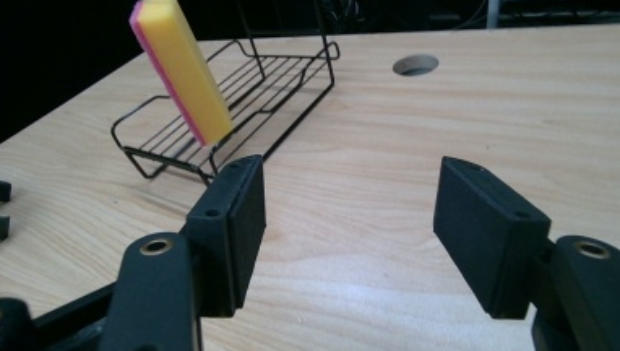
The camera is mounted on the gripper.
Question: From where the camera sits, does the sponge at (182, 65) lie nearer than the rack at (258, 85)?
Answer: yes

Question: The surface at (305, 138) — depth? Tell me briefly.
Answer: Approximately 33.8 centimeters.

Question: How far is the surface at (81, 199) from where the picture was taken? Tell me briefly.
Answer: About 36.7 centimeters.

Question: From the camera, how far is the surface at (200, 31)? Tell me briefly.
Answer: 142.5 centimeters.

